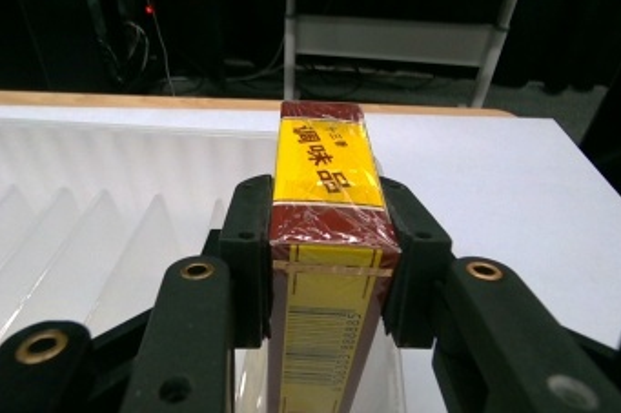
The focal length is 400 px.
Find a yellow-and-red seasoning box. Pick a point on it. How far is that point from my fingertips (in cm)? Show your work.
Where the fingertips would meet: at (314, 217), depth ~ 11.2 cm
Yellow-and-red seasoning box: at (334, 241), depth ~ 7.4 cm
Ahead = object depth - fingertip depth = 7.4 - 11.2 = -3.8 cm
Right of the fingertips ~ 0.1 cm
Down from the fingertips ~ 0.2 cm
Straight-line distance = sqrt(ahead**2 + right**2 + down**2) = sqrt((-3.8)**2 + 0.1**2 + 0.2**2) = 3.8 cm
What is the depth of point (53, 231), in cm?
19.3
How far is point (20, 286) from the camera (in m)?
0.192
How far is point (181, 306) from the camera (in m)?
0.061
